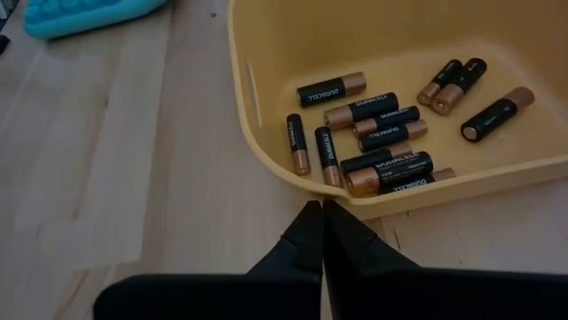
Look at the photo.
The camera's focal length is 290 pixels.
the dark-and-gold battery at (488, 120) real-world length (centimetres): 5
the dark-and-gold battery at (488, 120) range from camera (centimetres): 18
